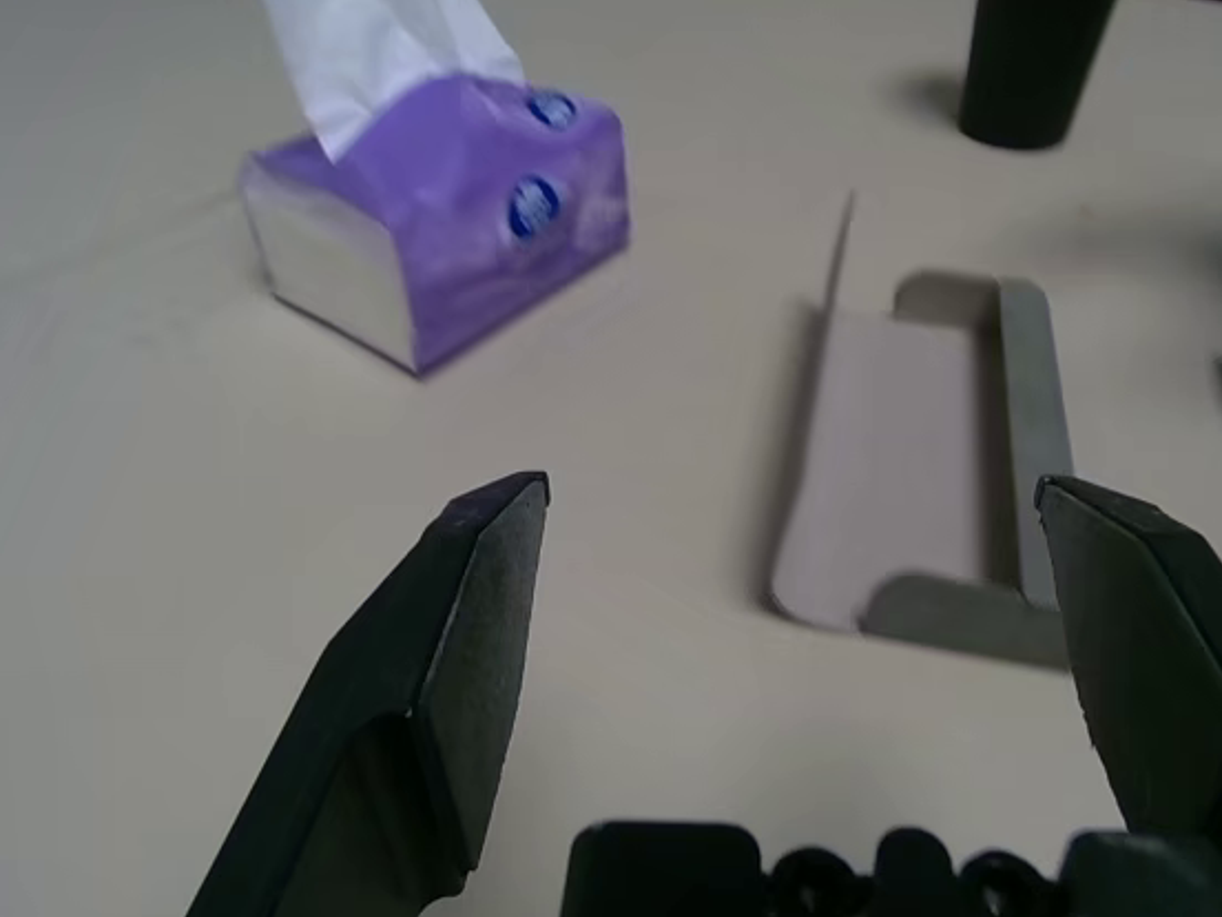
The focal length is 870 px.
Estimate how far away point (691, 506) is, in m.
0.272
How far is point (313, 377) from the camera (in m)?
0.317
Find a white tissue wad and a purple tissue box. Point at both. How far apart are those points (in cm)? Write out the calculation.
White tissue wad: pixel (377, 16), depth ≈ 30.6 cm
Purple tissue box: pixel (474, 200), depth ≈ 30.6 cm
Difference across the image ≈ 7.4 cm
Depth difference = 30.6 - 30.6 = 0.0 cm
Straight-line distance = √(difference across the image² + depth difference²) = √(7.4² + 0.0²) = 7.4 cm
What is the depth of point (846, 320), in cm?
34.7
